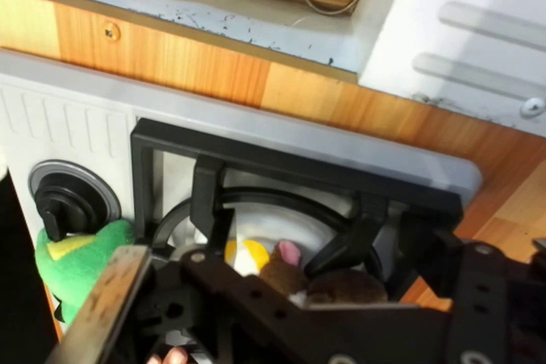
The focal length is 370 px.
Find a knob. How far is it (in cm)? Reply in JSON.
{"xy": [70, 203], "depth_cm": 18.2}
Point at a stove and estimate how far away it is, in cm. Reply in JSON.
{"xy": [214, 170], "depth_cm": 14.8}
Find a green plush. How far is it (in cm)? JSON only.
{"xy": [72, 259], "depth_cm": 17.9}
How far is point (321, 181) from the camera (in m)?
0.15
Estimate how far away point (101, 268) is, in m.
0.18
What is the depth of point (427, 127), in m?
0.15
